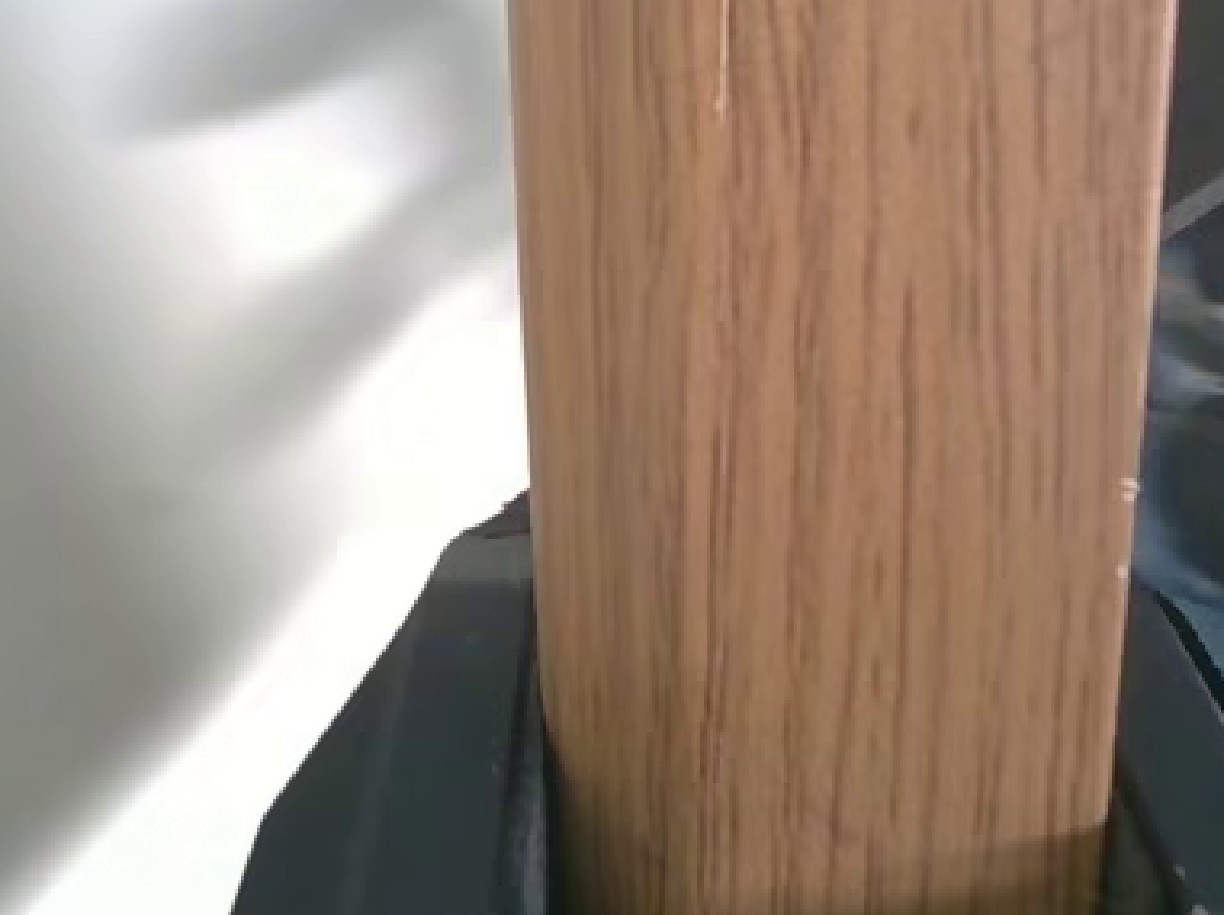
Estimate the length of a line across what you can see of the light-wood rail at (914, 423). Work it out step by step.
Actual span ≈ 2.9 cm
Endpoints: (528, 423), (1138, 423)
Span in pixels = 1138 - 528 = 610 px
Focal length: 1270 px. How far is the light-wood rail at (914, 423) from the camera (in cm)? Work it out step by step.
Distance = focal length × actual span / span in pixels = 1270 × 2.9 / 610 = 6.0 cm
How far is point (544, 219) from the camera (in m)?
0.06
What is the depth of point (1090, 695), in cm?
6.1
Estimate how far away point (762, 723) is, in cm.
5.9
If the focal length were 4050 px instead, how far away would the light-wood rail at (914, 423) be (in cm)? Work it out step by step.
Distance = focal length × actual span / span in pixels = 4050 × 2.9 / 610 = 19.3 cm
